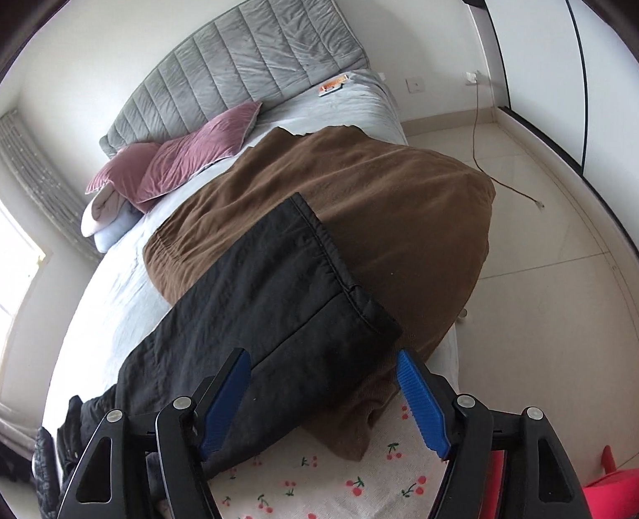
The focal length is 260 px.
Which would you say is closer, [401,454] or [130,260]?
[401,454]

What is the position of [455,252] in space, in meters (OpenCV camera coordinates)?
(0.110, -0.008, 0.188)

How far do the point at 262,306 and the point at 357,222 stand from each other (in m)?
0.11

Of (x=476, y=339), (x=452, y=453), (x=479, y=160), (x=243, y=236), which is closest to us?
(x=452, y=453)

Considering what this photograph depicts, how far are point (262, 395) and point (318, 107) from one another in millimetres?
894

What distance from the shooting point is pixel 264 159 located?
0.42m

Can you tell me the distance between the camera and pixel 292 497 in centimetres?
12.6

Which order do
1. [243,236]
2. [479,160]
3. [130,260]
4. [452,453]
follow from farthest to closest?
[479,160]
[130,260]
[243,236]
[452,453]

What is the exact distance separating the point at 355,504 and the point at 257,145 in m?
0.52

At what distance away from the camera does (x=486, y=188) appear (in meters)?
0.26

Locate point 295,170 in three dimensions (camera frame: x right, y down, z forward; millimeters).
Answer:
(-33, -126, 347)

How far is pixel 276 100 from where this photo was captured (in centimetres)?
102.1

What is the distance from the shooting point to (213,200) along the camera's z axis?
0.42 m

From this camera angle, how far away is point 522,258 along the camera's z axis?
22.70 inches

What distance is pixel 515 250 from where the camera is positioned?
60.5cm

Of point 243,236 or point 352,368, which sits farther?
point 243,236

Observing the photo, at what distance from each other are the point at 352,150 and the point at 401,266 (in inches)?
8.80

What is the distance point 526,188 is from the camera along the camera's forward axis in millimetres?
715

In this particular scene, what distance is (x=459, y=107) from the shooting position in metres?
1.07

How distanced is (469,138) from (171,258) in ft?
4.44

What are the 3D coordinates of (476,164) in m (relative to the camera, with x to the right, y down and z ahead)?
(0.662, -0.424, 0.904)

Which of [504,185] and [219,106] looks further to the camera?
[219,106]

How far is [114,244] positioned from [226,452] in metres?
1.61
